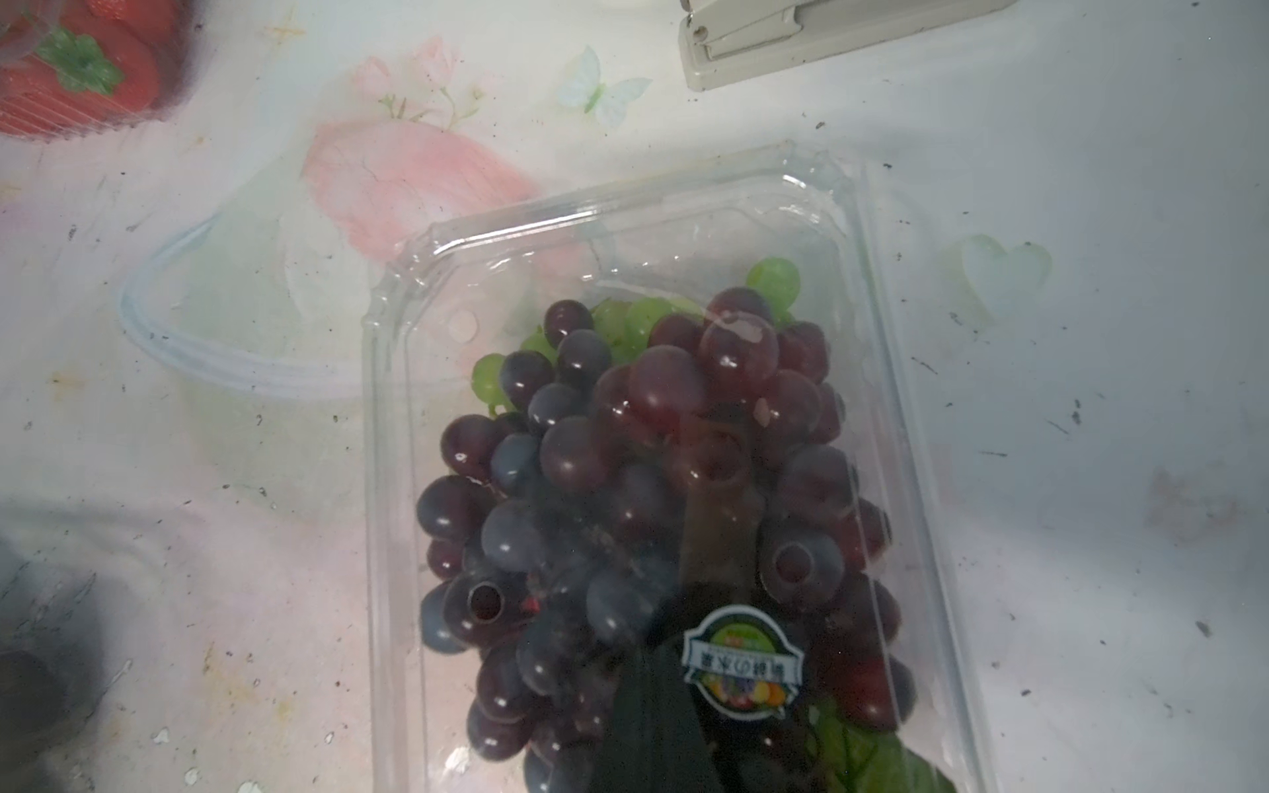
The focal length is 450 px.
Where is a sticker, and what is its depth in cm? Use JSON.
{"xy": [742, 659], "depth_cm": 9.5}
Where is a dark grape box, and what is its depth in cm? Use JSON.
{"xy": [658, 599], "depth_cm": 10.5}
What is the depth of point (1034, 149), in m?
0.189
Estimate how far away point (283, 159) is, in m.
0.242
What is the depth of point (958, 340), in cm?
18.2
